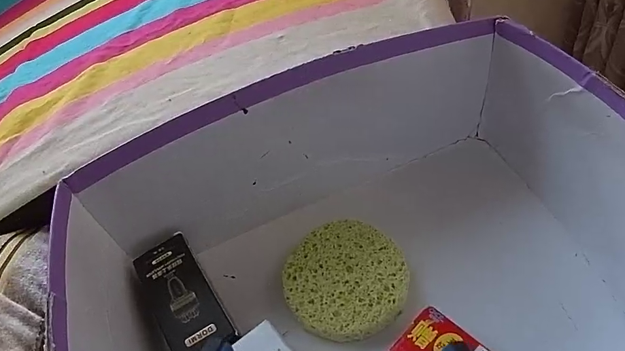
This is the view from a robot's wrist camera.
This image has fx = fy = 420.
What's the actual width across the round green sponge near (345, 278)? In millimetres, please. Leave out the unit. 77
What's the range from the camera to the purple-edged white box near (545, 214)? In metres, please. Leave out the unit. 0.280
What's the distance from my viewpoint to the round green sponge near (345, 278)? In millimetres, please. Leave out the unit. 255
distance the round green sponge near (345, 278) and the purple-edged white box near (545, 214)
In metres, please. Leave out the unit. 0.155
